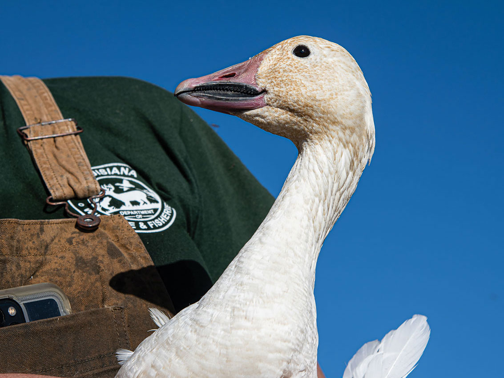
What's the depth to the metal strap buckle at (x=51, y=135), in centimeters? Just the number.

59.3

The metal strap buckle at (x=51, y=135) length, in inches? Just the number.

2.1

